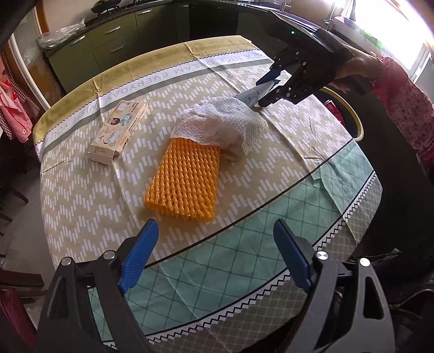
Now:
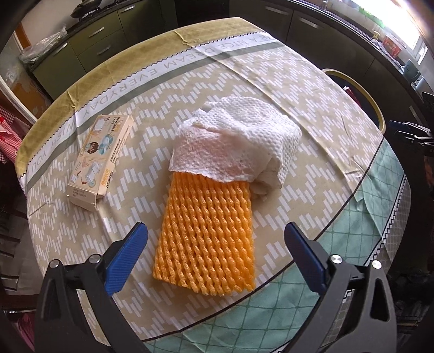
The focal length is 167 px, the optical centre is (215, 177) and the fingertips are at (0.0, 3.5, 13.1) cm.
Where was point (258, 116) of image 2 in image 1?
[234, 109]
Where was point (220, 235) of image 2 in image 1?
[195, 174]
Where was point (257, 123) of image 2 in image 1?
[232, 114]
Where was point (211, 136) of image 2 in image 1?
[200, 119]
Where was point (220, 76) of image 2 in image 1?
[215, 83]
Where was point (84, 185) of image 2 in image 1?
[106, 144]
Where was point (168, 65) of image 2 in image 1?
[177, 71]
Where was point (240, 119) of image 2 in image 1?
[221, 111]
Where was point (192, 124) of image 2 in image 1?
[189, 111]
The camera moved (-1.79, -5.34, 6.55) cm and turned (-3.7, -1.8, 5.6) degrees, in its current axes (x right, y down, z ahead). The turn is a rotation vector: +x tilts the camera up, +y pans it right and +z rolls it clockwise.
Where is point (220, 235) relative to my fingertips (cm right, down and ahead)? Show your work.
Same point in image 1: (195, 174)
Lens distortion: small
With the camera's turn undone = (195, 174) rotated by (3.7, 1.8, -5.6) degrees = (200, 165)
Shift in y = 165 - 235 = -70 px
Pixels from centre = 165 - 177 = -12 px
Depth = (focal length * move down - pixels from centre * move ahead) / shift = (167 * (-5.34) - (-12) * 6.55) / (-70) = (-891.78 - (-78.6)) / (-70) = -813.18 / (-70) = 11.6 cm
Right of the camera = (x - centre x) * depth / focal length = (220 - 215) * 11.6 / 167 = 0.3 cm
Down from the camera = (y - centre y) * depth / focal length = (235 - 177) * 11.6 / 167 = 4.0 cm
Offset = (right, down, depth) - fingertips = (0.3, 4.0, 11.6) - (0.0, 3.5, 13.1) = (0.3, 0.5, -1.5) cm
Between the fingers? yes
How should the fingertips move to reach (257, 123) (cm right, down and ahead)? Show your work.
Same point in image 1: (232, 114)
Lens distortion: too large to triangulate
Estimated depth: about 14.1 cm
Right of the camera: about 3.8 cm
Down from the camera: about -4.8 cm
Offset = (right, down, depth) - fingertips = (3.8, -4.8, 14.1) - (0.0, 3.5, 13.1) = (3.8, -8.3, 1.0) cm
Between the fingers? no
